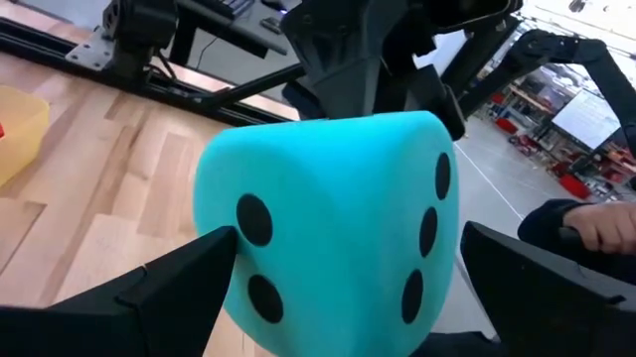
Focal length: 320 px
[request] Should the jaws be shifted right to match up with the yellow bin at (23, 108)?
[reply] No
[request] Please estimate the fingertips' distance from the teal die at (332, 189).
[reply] 1.3 inches
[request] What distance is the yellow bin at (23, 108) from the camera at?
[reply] 13.6 inches
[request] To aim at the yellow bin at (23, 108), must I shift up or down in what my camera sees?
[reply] Up
